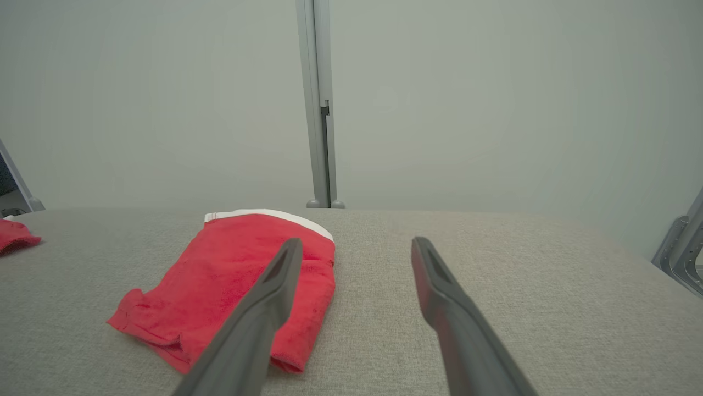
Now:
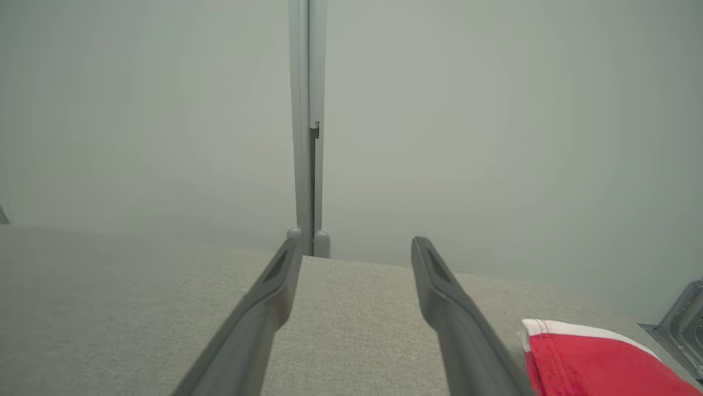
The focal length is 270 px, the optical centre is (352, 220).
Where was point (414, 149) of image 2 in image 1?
[414, 116]
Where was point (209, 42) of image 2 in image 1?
[227, 38]
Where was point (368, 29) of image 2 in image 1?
[365, 13]
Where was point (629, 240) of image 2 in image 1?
[614, 181]
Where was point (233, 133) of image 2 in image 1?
[253, 118]
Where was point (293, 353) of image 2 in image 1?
[339, 251]
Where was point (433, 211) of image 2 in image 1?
[435, 171]
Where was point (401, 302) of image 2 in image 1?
[414, 223]
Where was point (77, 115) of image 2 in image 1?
[112, 115]
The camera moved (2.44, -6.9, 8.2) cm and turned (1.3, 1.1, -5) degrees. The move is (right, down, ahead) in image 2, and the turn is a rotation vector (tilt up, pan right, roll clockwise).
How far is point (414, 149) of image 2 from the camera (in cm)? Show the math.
Same point in image 1: (414, 116)
Lens distortion: small
Without the rotation = (414, 116) rotated by (-1.3, -1.1, 5) degrees = (417, 129)
Disparity in y = 129 − 149 = -20 px
Pixels from centre = 129 − 220 = -91 px
Depth = (focal length × move down − pixels from centre × move ahead) / disparity = (270 × (-6.9) − (-91) × 8.2) / (-20) = (-1863 − (-746.2)) / (-20) = -1116.8 / (-20) = 55.8 cm
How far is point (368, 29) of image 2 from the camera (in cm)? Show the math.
Same point in image 1: (365, 13)
Lens distortion: small
Without the rotation = (365, 13) rotated by (-1.3, -1.1, 5) degrees = (377, 24)
Disparity in x = 377 − 368 = 9 px, too small to triangulate
Estimated depth ≈ 47.8 cm
